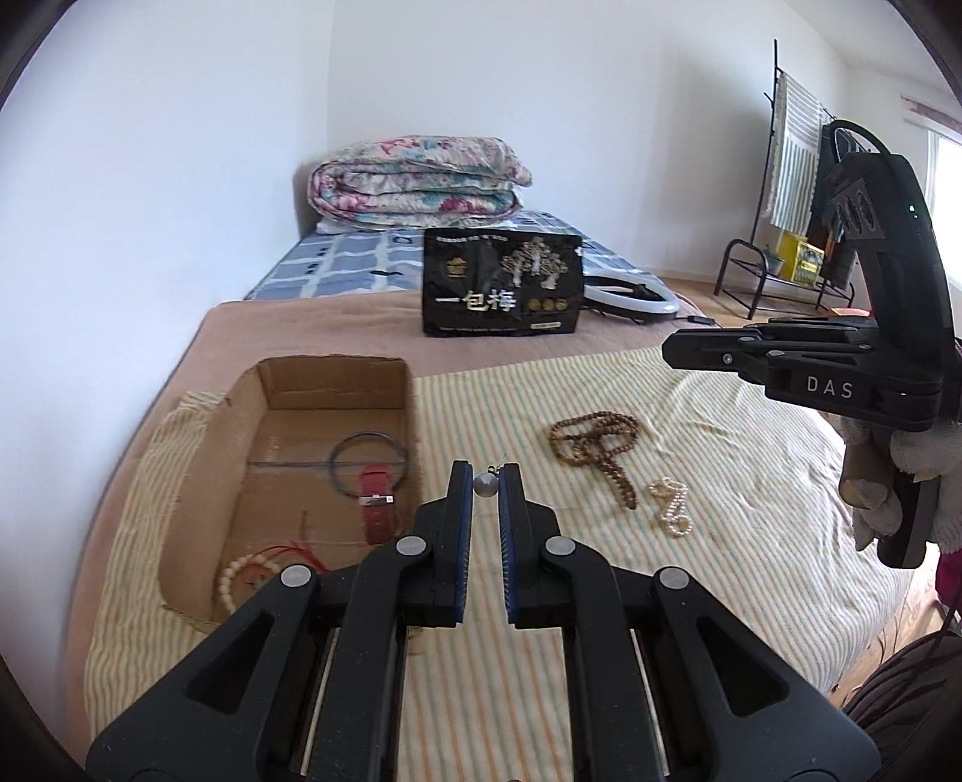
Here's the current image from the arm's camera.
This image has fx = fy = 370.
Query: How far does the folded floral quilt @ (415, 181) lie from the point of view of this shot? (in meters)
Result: About 1.065 meters
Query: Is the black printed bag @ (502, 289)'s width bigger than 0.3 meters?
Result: Nope
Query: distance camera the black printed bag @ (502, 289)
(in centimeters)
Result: About 51.0 centimeters
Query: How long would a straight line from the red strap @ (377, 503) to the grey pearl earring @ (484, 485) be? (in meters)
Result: About 0.135 meters
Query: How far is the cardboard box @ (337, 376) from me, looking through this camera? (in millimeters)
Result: About 349 millimeters
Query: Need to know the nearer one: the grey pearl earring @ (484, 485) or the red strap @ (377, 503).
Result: The grey pearl earring
